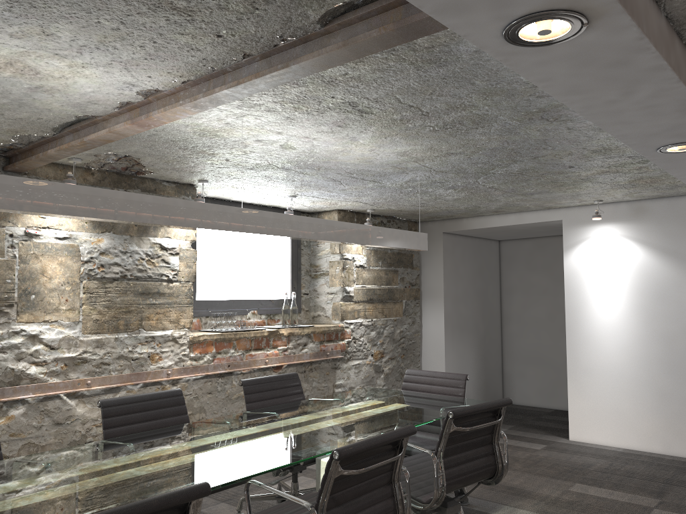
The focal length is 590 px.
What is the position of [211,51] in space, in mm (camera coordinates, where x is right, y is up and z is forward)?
(-434, 679, 1960)

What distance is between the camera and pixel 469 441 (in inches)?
111

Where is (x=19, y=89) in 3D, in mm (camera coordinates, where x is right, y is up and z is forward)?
(-1259, 652, 2309)

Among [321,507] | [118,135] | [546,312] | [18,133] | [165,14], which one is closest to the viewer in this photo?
[165,14]

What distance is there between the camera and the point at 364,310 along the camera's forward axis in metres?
5.76

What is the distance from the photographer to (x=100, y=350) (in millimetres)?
3719

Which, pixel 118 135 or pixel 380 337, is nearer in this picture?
pixel 118 135

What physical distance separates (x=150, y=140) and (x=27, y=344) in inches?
55.2

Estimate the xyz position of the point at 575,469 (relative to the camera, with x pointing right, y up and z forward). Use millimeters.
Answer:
(1778, -1625, 4537)

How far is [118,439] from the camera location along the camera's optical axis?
2644mm

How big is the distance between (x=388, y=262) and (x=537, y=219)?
1.51 m

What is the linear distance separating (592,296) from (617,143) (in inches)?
98.2

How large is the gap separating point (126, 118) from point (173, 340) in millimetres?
1960

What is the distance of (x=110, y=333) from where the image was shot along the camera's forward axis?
3777 mm

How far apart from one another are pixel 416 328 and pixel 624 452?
2.28 metres

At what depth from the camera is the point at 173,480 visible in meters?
2.05

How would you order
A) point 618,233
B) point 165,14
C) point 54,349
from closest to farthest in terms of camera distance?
point 165,14
point 54,349
point 618,233

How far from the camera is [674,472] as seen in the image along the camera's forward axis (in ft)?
14.6

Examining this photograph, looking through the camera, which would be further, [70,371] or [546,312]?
[546,312]

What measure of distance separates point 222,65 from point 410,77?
69 cm

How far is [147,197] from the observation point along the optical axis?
7.58 feet

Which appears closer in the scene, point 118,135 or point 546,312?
point 118,135

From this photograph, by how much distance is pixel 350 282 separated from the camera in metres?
5.62
